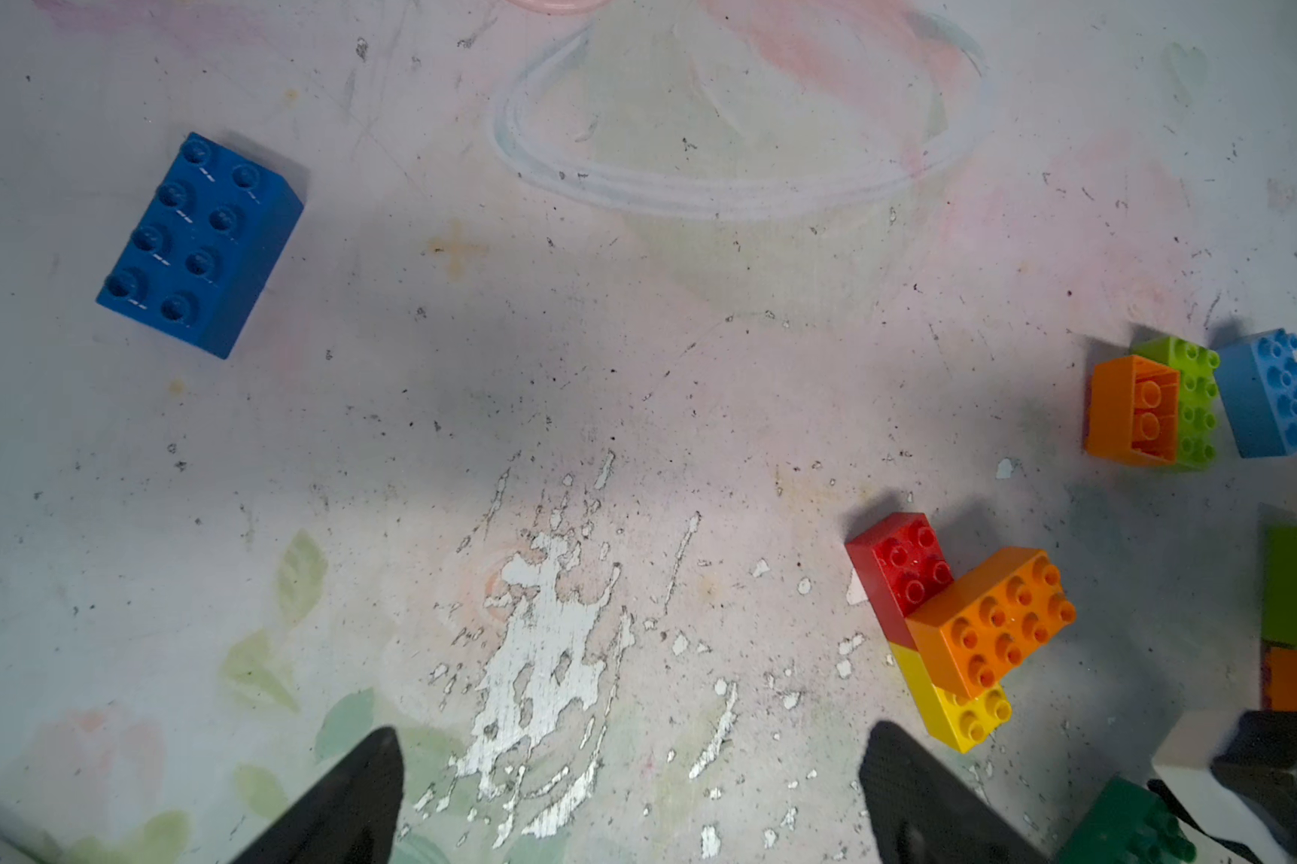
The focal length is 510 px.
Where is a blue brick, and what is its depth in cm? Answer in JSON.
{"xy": [185, 282], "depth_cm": 17.4}
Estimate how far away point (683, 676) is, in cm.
21.8
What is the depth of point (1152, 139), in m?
0.306
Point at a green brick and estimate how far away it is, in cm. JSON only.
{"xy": [1128, 828], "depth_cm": 23.2}
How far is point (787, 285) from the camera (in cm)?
24.4
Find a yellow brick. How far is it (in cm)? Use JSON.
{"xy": [963, 721], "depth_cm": 22.2}
